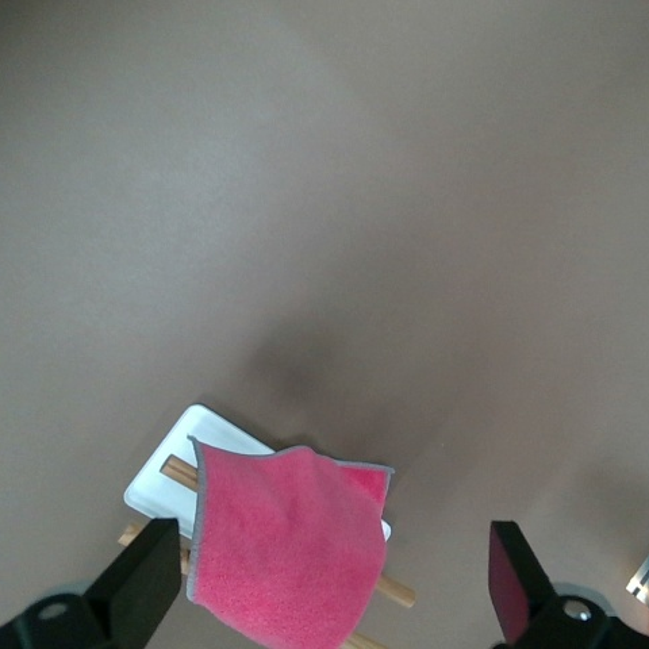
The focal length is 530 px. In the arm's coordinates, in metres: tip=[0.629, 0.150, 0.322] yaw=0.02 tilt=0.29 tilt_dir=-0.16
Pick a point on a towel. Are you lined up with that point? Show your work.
Towel: at (290, 548)
Where the gripper would land: (258, 351)
Gap right in the image ~ 0.007 m
Gap up in the image ~ -0.127 m
Image right, in the arm's axes = (cos(yaw), sin(yaw)) = (cos(0.02), sin(0.02)) = (1.000, 0.020)
Image up, in the arm's axes = (-sin(yaw), cos(yaw)) = (-0.020, 1.000)
Move = gap right * image right + gap up * image up = 0.007 * (1.000, 0.020) + (-0.127) * (-0.020, 1.000) = (0.010, -0.127) m
New position = tip + move = (0.629, 0.150) + (0.010, -0.127) = (0.639, 0.023) m
Distance to move = sqrt(0.010**2 + (-0.127)**2) = 0.127 m
Lined up (within 0.02 m)? 0.127 >= 0.02, so no
